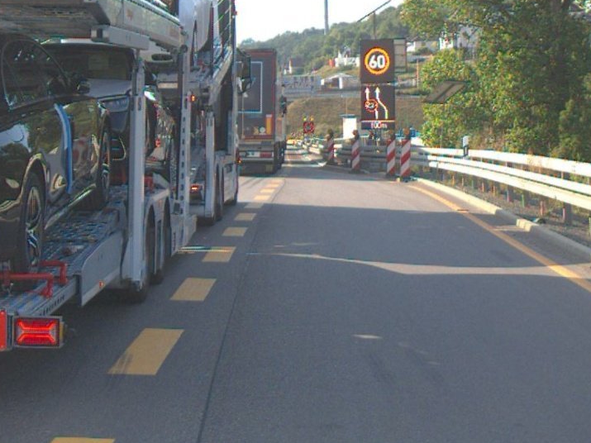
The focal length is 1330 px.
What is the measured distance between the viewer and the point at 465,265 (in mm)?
14510

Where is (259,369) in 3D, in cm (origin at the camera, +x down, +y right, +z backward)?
(88, -23, -847)

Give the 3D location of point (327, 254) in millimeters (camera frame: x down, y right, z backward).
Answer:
(358, 364, -15640)

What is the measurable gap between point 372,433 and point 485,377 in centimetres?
169

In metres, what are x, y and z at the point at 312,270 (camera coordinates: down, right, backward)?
(0.48, 0.16, -13.80)

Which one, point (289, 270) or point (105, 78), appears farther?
point (289, 270)

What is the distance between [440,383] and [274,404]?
1.15 m

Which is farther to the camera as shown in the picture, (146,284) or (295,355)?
(146,284)

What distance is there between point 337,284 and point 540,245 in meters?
4.99

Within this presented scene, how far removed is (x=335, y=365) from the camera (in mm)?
8500

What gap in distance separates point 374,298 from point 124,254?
97.8 inches

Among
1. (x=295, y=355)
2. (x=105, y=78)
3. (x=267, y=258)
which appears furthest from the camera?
(x=267, y=258)

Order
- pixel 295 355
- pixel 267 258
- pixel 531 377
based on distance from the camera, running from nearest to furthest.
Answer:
pixel 531 377, pixel 295 355, pixel 267 258

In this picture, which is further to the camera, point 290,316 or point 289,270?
point 289,270

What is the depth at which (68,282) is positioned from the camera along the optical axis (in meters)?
8.33

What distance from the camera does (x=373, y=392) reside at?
762 cm

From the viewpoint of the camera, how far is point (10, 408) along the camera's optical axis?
281 inches

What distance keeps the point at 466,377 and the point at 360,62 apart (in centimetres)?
4512

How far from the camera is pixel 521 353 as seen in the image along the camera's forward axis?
9070mm

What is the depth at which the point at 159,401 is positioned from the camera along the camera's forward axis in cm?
737

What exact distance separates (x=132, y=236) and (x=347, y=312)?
187 centimetres

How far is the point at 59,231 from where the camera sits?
388 inches

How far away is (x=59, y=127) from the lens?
33.1ft
